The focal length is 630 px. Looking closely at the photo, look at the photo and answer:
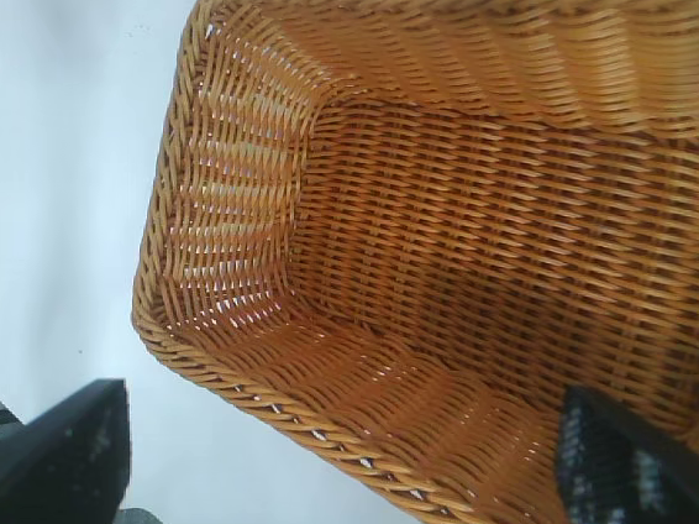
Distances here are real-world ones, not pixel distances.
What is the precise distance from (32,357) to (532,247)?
17.17 inches

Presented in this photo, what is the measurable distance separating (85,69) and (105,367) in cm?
24.5

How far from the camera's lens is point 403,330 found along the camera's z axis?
310 mm

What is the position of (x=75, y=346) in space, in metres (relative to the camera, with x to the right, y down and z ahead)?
(-0.215, 0.066, 0.499)

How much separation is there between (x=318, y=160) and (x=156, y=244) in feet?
0.341

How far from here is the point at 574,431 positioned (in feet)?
0.365

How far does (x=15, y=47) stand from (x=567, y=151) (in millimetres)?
539

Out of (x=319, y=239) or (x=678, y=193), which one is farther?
(x=319, y=239)

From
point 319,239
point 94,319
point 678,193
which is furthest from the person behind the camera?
point 94,319

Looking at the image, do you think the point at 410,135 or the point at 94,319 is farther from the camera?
the point at 94,319

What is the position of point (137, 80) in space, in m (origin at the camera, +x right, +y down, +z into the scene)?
(-0.161, -0.138, 0.485)

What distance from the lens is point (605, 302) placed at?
0.257 metres

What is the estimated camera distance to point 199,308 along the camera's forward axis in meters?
0.314

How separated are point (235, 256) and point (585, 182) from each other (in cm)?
17.4

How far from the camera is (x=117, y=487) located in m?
0.110

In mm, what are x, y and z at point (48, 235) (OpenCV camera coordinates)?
(-253, -22, 534)

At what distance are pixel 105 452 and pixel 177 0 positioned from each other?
0.431 m

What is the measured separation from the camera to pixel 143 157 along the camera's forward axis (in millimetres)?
473

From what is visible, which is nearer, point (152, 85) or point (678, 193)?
point (678, 193)

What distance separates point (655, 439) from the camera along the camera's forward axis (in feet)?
0.318

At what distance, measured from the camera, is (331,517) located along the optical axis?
0.350 meters

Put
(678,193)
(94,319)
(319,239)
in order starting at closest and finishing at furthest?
(678,193)
(319,239)
(94,319)

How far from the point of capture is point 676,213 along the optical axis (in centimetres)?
24.6
